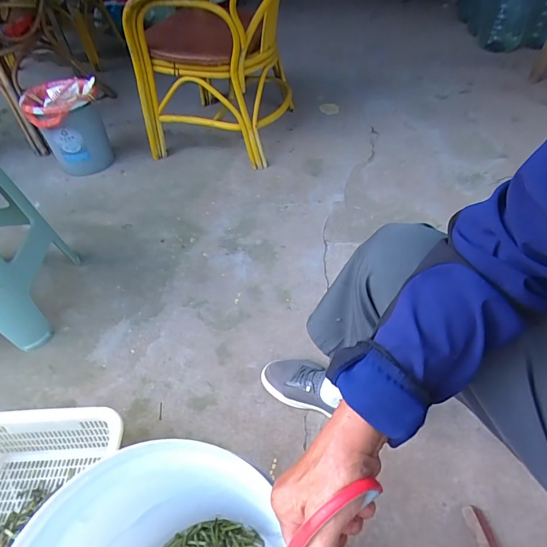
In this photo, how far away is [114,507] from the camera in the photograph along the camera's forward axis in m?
0.487

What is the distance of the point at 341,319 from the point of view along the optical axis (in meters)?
0.570

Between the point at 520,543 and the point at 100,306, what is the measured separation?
42.19 inches

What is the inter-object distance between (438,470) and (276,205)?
978 mm

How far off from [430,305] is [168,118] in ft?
5.108

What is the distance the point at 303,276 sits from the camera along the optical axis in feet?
3.618

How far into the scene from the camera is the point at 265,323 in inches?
39.58

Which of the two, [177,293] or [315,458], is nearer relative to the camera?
[315,458]

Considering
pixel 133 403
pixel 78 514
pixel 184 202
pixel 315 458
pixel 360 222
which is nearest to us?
pixel 315 458

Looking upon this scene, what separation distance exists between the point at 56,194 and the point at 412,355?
162.5cm

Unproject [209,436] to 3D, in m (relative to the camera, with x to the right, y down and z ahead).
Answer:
(-0.132, 0.337, 0.797)

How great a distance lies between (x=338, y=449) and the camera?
11.95 inches

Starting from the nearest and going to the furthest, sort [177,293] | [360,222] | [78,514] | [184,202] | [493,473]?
[78,514], [493,473], [177,293], [360,222], [184,202]

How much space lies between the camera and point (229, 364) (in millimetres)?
923

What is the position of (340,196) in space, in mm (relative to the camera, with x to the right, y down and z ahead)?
(246, -279, 1409)

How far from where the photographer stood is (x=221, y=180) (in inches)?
61.46

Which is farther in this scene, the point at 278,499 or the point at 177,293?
the point at 177,293

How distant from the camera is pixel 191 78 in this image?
1513 mm

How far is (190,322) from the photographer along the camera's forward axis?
1.019 meters

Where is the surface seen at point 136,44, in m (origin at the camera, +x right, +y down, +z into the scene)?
(-0.506, -0.848, 1.437)

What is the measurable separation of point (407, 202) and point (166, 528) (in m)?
1.181

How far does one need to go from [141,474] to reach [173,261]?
79.5 centimetres

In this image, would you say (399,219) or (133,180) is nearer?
(399,219)
